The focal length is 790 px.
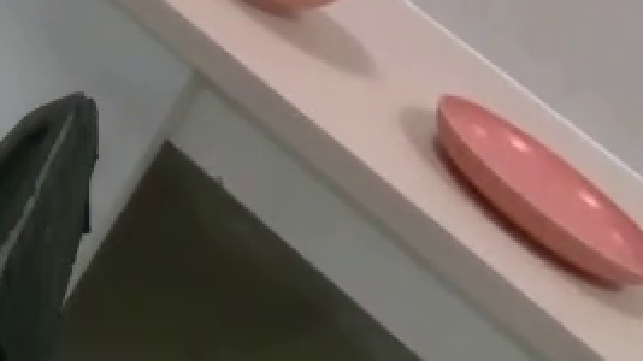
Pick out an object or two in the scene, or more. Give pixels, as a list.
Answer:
- pink plate (552, 193)

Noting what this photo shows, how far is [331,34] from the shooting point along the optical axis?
1.901 ft

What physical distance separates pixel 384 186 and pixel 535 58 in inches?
23.69

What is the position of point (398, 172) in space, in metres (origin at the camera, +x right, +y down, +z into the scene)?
(0.041, -0.005, 0.419)

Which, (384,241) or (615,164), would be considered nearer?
(384,241)

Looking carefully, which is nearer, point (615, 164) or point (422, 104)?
point (422, 104)

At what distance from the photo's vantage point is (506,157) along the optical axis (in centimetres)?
53.6

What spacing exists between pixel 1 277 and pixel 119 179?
0.373 m

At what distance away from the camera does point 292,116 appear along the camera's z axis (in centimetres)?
40.4

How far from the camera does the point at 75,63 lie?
0.449 meters

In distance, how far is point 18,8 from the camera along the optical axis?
0.458 metres

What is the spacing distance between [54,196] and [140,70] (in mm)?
340

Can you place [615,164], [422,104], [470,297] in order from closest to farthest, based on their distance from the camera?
[470,297] → [422,104] → [615,164]

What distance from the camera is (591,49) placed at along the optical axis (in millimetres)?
909

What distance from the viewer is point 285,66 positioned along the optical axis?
17.82 inches

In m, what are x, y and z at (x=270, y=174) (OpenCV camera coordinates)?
(-0.026, -0.004, 0.413)

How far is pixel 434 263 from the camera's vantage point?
0.385 m

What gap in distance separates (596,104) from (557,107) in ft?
0.144
